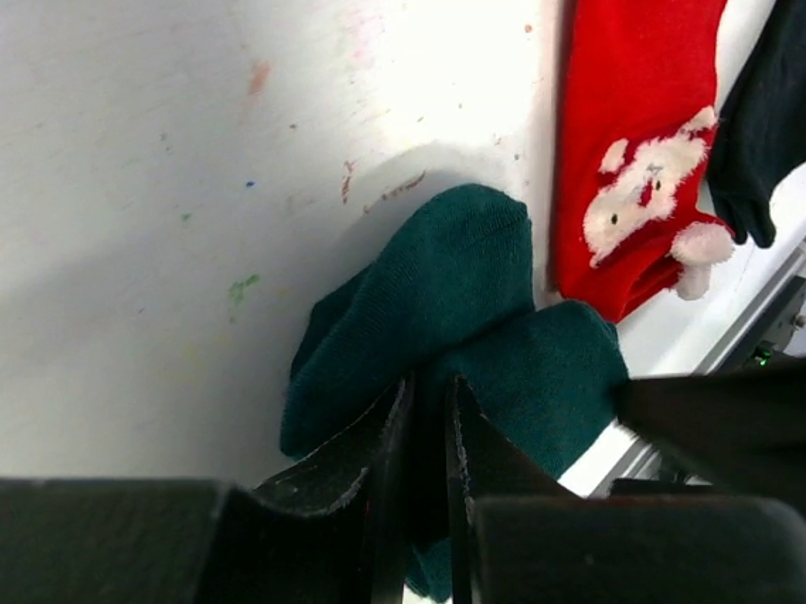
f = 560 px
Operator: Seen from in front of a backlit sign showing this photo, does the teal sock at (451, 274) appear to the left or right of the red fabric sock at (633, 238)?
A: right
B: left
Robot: B
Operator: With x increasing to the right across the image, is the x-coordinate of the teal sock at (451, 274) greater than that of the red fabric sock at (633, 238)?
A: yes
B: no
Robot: B
